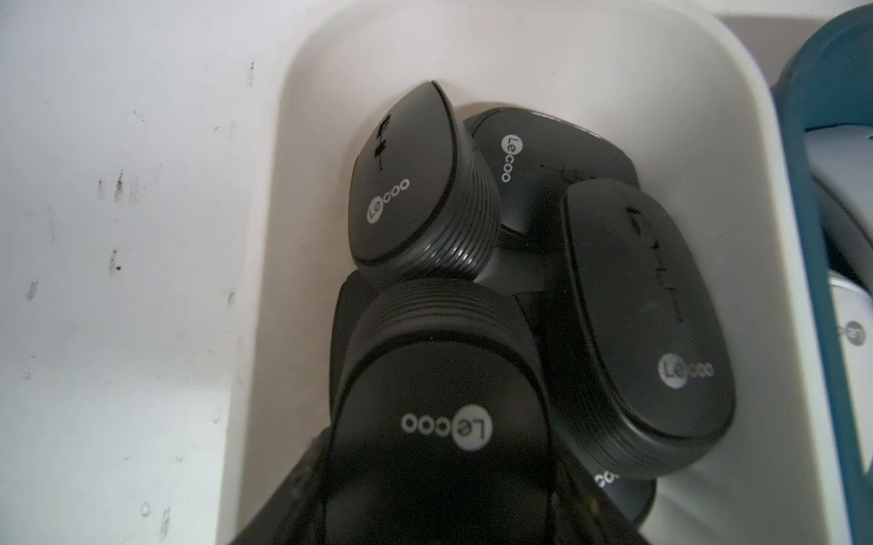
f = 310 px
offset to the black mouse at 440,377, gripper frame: Right by 0.1 centimeters, up by 3.4 centimeters and back by 0.9 centimeters
